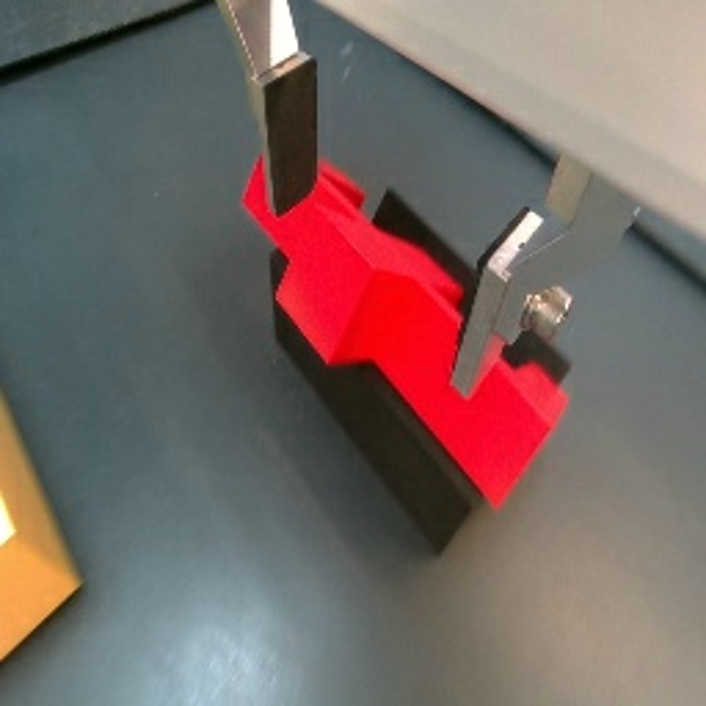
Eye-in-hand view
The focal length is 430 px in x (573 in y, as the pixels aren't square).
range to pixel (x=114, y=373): 223mm
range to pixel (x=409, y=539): 197mm
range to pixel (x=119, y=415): 213mm
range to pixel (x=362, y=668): 173mm
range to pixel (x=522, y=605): 188mm
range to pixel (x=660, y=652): 183mm
